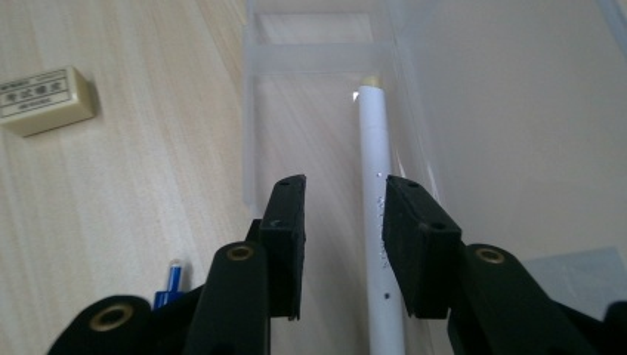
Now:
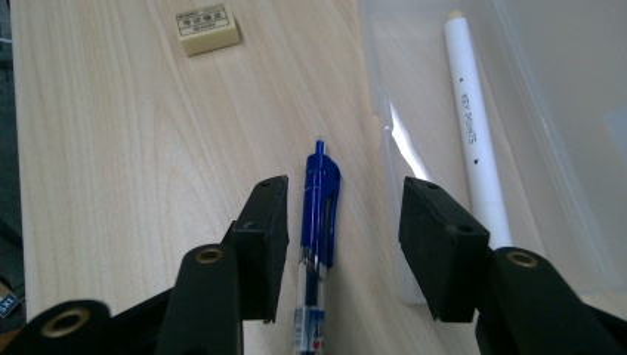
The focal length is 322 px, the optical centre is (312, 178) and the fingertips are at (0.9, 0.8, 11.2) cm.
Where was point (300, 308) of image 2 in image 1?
out of view
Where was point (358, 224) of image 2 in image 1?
out of view
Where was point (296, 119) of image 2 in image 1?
[155, 227]
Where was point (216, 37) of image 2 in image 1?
[54, 116]
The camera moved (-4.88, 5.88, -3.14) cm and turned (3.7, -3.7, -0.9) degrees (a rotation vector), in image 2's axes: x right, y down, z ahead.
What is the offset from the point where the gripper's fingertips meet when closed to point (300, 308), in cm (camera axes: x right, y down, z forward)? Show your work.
Same point in image 1: out of view, so can't triangulate
Estimated depth ~ 12.2 cm
Right of the camera = (x - centre x) * depth / focal length = (300 - 312) * 12.2 / 322 = -0.5 cm
Down from the camera = (y - centre y) * depth / focal length = (308 - 178) * 12.2 / 322 = 4.9 cm
Offset = (right, down, depth) - fingertips = (-0.5, 4.9, 12.2) - (0.9, 0.8, 11.2) = (-1.4, 4.1, 1.0) cm
Between the fingers? no
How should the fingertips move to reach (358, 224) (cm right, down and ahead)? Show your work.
Same point in image 1: out of view, so can't triangulate
Estimated depth ~ 14.6 cm
Right of the camera = (x - centre x) * depth / focal length = (358 - 312) * 14.6 / 322 = 2.1 cm
Down from the camera = (y - centre y) * depth / focal length = (224 - 178) * 14.6 / 322 = 2.1 cm
Offset = (right, down, depth) - fingertips = (2.1, 2.1, 14.6) - (0.9, 0.8, 11.2) = (1.2, 1.3, 3.4) cm
Between the fingers? no
